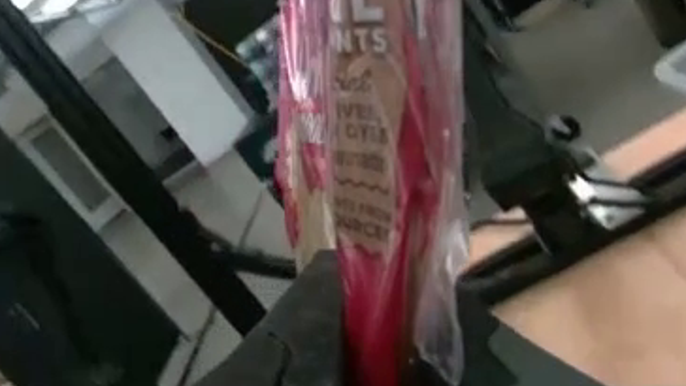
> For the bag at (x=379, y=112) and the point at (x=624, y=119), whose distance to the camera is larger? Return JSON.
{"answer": "point at (x=624, y=119)"}
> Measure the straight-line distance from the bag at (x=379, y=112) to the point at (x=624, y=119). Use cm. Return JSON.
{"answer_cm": 277.7}
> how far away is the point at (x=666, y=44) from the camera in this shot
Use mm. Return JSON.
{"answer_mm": 2934}
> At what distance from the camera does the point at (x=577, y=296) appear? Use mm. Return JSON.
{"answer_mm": 640}
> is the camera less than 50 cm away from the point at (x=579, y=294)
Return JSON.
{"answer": false}
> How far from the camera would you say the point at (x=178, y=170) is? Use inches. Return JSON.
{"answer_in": 215.5}
